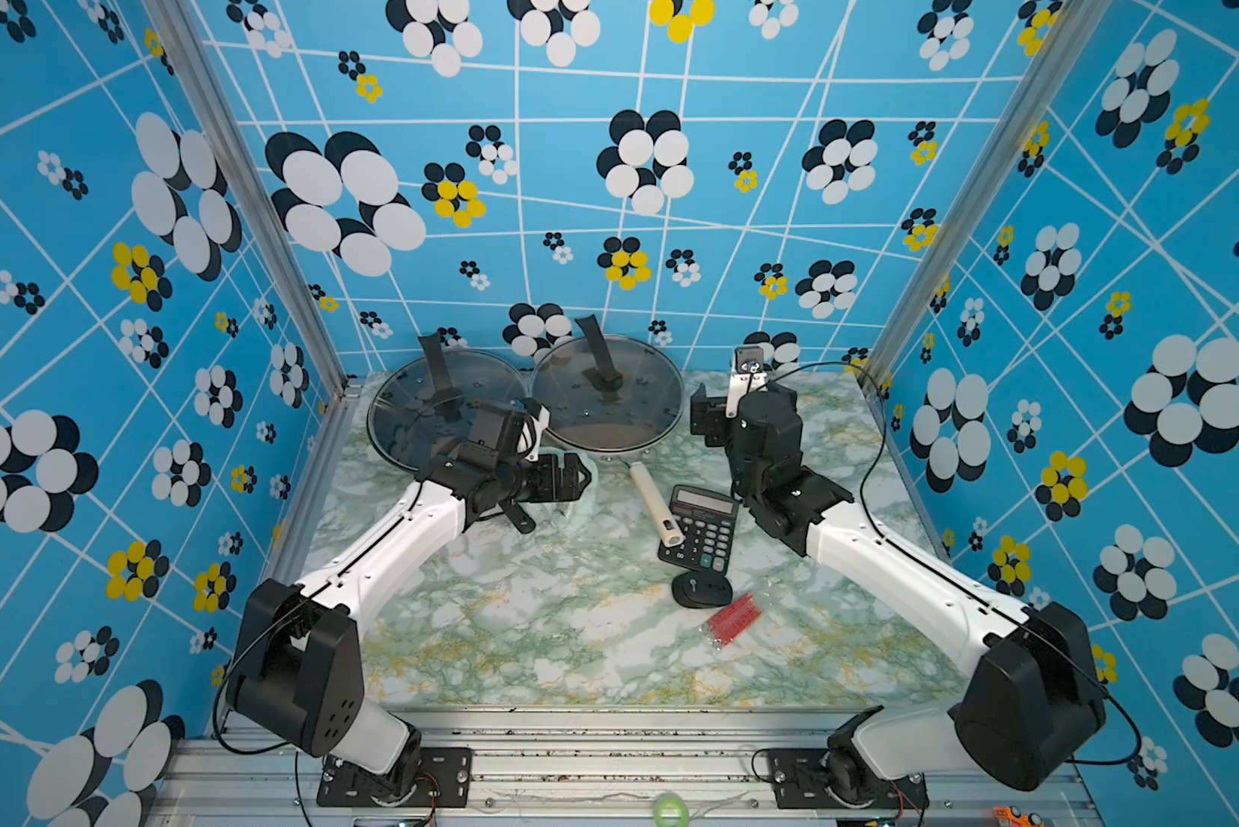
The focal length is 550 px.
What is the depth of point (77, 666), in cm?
62.8
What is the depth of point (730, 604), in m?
0.896
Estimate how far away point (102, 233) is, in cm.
65.9
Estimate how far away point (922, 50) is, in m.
0.779
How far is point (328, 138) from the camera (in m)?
0.868
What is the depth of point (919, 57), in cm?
78.5
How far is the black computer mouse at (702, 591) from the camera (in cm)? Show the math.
Endpoints: (670, 591), (733, 591)
Real span: about 10.4 cm
Span in the image = 733 - 670 = 63 px
Depth = focal length * real span / span in the image = 550 * 10.4 / 63 = 90.8 cm
